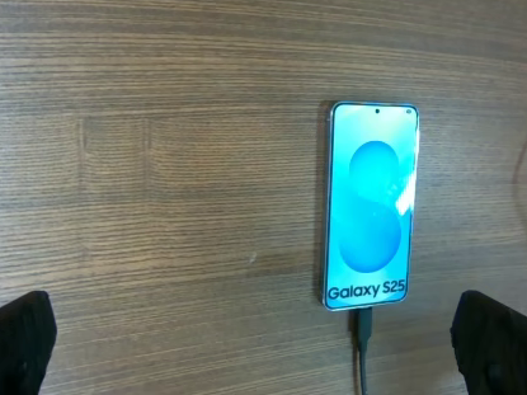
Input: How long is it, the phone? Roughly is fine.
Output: 15 centimeters
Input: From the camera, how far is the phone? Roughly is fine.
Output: 29 centimeters
